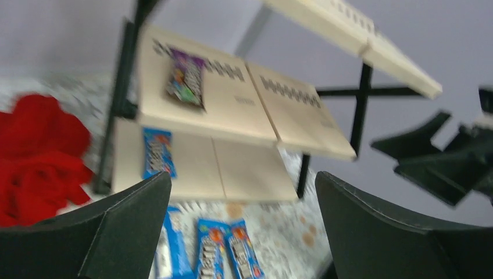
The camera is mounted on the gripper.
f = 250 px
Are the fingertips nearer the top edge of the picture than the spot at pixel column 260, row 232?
Yes.
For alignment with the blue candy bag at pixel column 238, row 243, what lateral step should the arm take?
1.6 centimeters to the left.
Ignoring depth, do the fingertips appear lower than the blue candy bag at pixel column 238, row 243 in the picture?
No.
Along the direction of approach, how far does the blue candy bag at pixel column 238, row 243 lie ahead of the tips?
About 8.6 centimeters.
